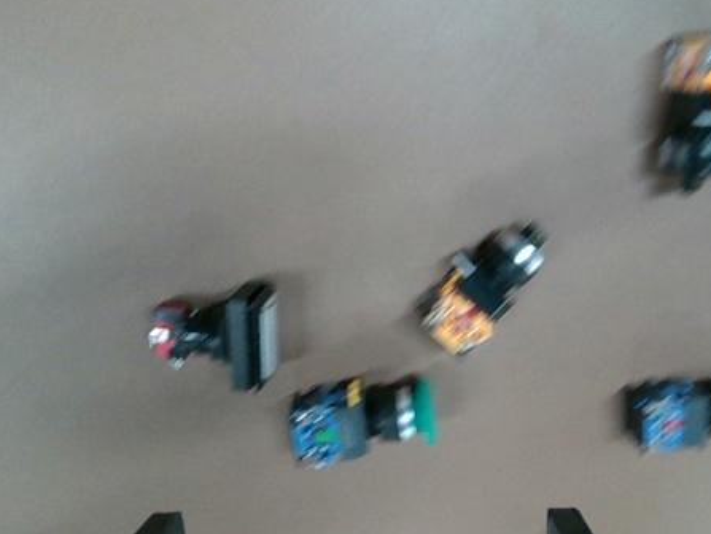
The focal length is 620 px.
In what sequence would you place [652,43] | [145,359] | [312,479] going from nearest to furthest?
1. [652,43]
2. [145,359]
3. [312,479]

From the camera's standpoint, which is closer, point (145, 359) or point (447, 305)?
point (447, 305)

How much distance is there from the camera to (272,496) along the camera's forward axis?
37.0 centimetres

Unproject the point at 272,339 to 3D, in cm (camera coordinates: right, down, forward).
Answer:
(-4.2, 3.8, 32.2)

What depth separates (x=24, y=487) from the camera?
14.23 inches

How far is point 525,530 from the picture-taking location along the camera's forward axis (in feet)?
1.267

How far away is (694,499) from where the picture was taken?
38.6 centimetres

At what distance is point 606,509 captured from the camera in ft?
1.263

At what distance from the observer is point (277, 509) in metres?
0.373

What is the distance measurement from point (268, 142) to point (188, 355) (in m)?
0.117

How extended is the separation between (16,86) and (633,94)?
30.1cm

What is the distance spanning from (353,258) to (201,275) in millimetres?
80

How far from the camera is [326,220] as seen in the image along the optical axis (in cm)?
32.5

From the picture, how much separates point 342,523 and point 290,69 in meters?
0.267

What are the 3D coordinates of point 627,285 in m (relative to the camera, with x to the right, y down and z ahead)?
(0.156, 0.010, 0.341)

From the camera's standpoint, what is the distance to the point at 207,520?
0.373 metres

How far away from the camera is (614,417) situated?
14.39 inches

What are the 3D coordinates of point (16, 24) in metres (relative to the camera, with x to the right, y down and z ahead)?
(-0.152, -0.109, 0.295)

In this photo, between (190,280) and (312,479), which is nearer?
(190,280)

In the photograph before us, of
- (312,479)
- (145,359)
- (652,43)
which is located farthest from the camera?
(312,479)

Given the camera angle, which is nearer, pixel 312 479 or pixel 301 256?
pixel 301 256

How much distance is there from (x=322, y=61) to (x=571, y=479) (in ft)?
0.952

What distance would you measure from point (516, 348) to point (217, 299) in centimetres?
17.0
